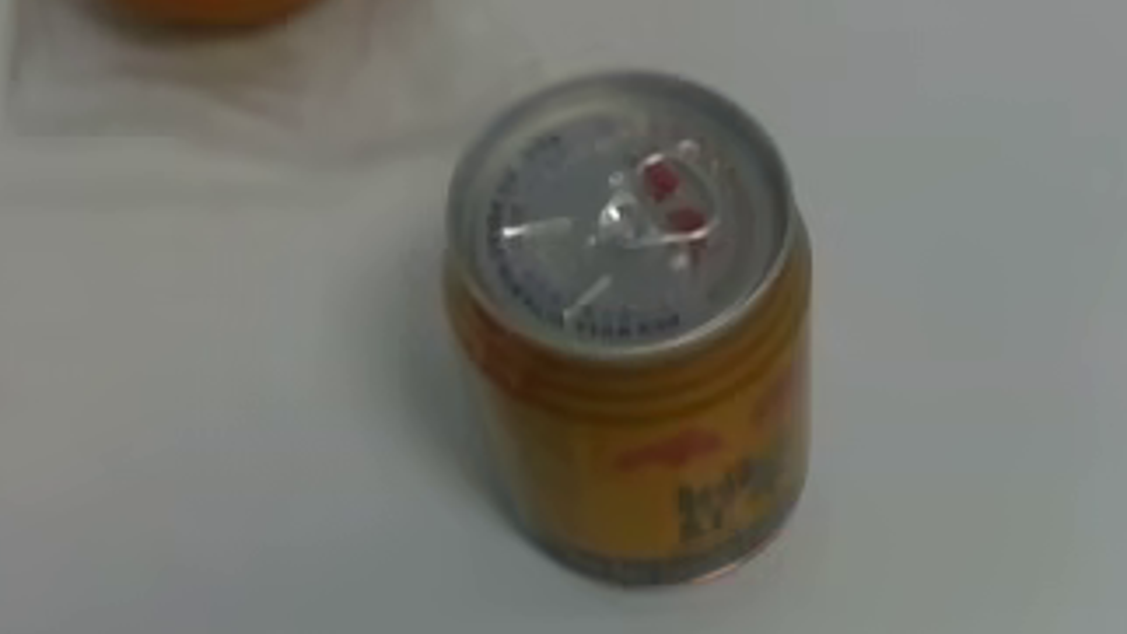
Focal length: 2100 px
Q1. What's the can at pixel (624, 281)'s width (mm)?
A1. Something like 61 mm.

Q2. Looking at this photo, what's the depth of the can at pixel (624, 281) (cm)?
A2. I'd say 35.8 cm.

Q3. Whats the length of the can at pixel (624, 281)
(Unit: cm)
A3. Around 10.0 cm, longest side.

